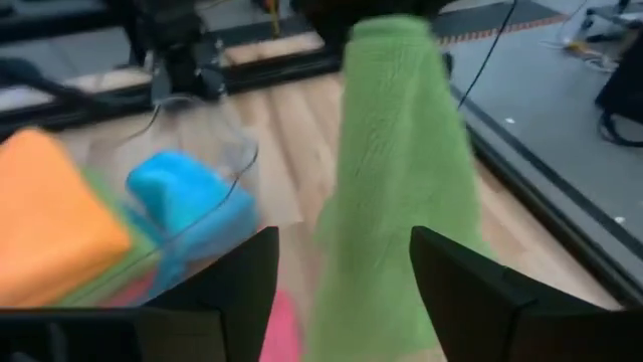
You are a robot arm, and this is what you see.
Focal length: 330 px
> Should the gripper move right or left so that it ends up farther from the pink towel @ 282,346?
right
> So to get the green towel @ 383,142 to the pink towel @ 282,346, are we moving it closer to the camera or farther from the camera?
farther
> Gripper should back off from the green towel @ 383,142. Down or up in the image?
down
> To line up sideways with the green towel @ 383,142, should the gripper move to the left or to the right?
right
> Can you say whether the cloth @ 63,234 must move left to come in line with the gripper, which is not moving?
Nope
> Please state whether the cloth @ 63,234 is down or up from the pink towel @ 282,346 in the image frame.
up
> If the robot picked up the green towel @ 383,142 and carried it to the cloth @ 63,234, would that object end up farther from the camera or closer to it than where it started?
farther
